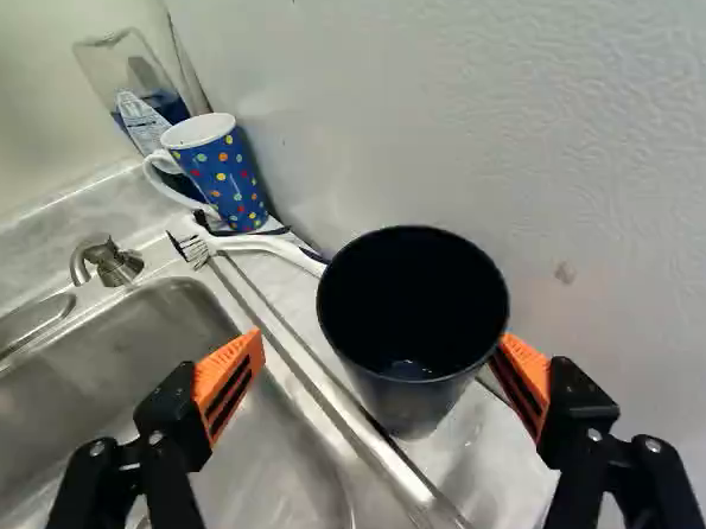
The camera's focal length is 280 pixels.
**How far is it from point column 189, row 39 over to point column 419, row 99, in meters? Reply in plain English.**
The distance of point column 189, row 39 from point column 419, row 99 is about 0.355m.

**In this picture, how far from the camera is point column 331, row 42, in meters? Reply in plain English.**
In camera coordinates, point column 331, row 42 has a depth of 0.170m.

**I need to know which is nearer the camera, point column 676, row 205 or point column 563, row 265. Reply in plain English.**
The nearer to the camera, of point column 676, row 205 and point column 563, row 265, is point column 676, row 205.

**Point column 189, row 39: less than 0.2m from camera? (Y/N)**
N

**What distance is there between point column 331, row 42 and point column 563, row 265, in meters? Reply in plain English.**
A straight line from point column 331, row 42 to point column 563, row 265 would be 0.179m long.

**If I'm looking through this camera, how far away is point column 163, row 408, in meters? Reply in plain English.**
The distance from the camera to point column 163, row 408 comes out to 0.107m.

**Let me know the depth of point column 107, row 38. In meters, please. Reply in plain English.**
The camera sees point column 107, row 38 at a depth of 0.340m.

